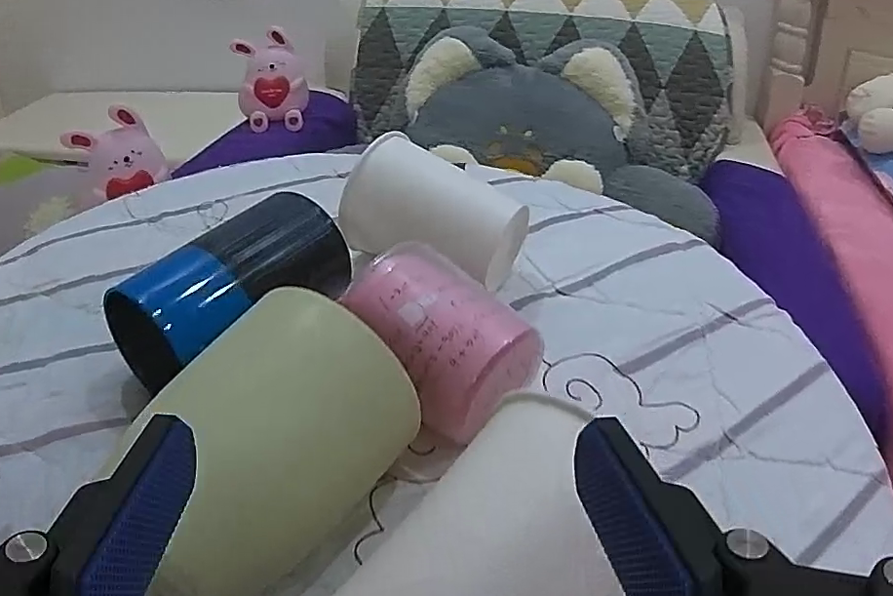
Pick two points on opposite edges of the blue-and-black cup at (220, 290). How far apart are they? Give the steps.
Actual size ≈ 11.8 cm
Edges: (116, 346), (337, 228)
Apparent size = √((337 − 116)² + (346 − 228)²) = 251 px
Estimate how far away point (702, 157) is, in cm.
84.6
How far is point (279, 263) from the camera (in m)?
0.26
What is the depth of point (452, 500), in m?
0.15
